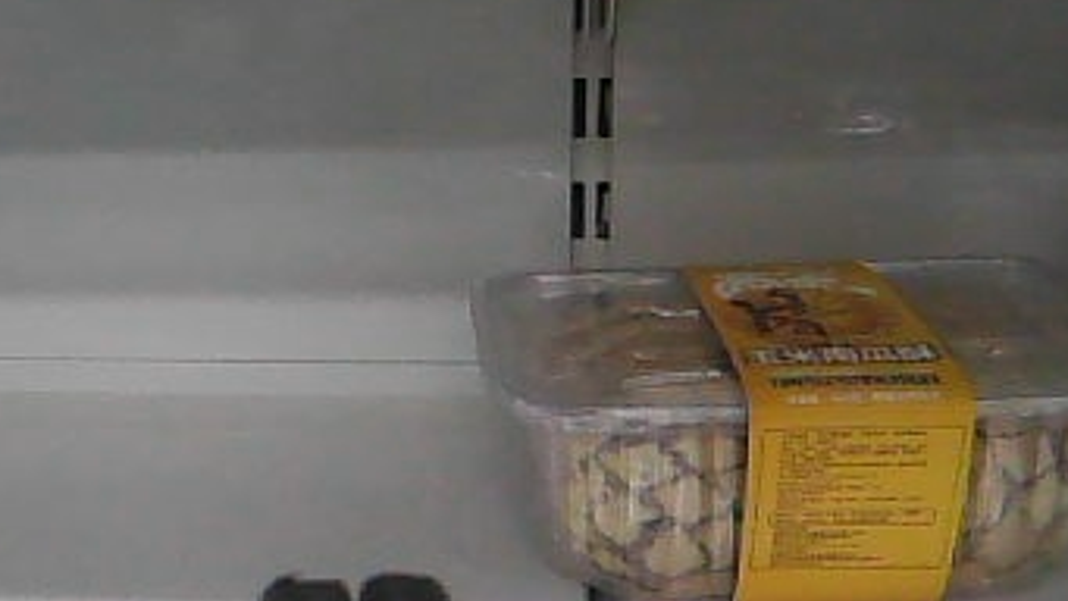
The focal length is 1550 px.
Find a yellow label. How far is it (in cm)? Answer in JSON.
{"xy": [862, 408], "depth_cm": 51.2}
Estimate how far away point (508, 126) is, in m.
0.720
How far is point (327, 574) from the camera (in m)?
0.611
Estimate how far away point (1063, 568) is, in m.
0.578
